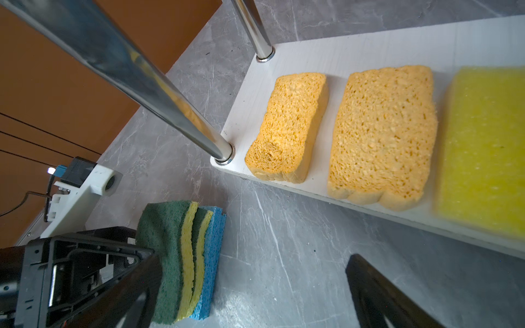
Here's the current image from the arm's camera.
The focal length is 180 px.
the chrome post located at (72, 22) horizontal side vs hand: Left
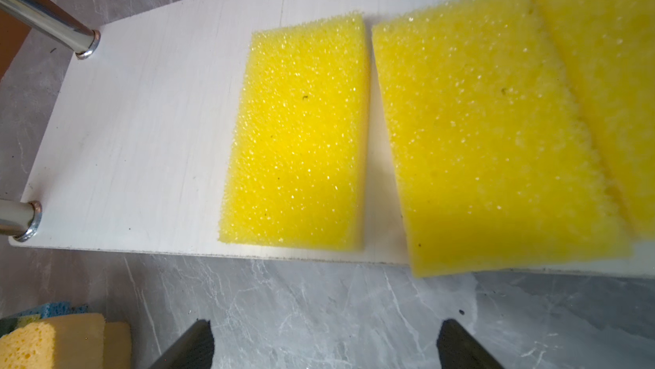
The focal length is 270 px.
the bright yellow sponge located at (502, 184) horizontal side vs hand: Right
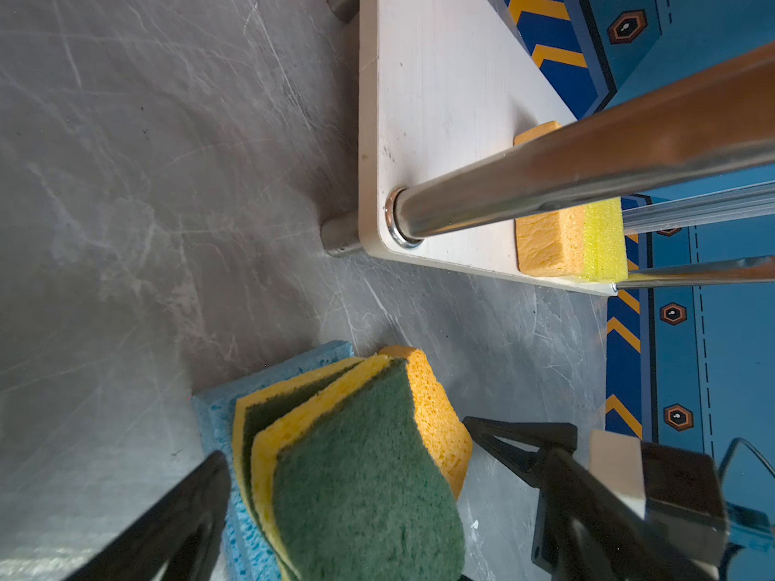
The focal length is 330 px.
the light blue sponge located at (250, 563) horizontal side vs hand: Left
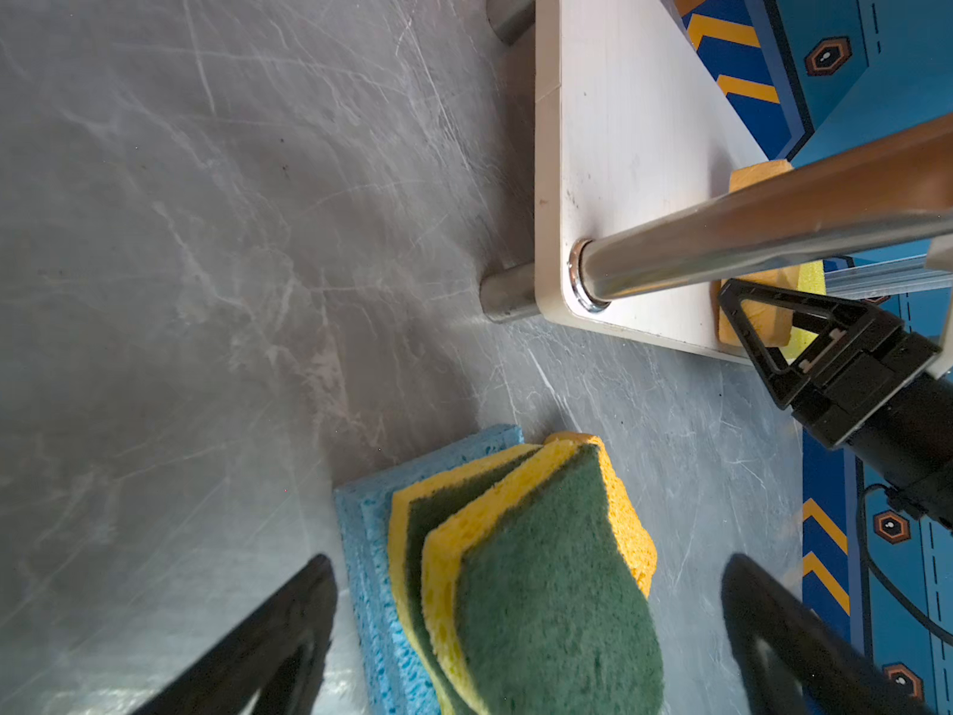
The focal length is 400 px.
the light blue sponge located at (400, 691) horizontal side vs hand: Left
